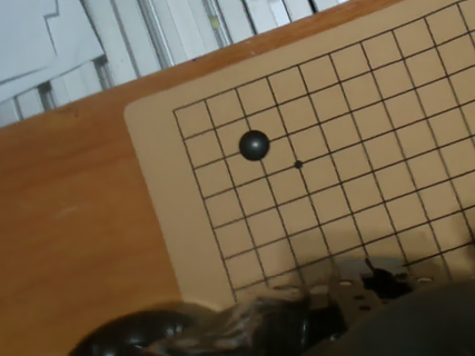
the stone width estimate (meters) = 0.022
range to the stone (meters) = 0.353
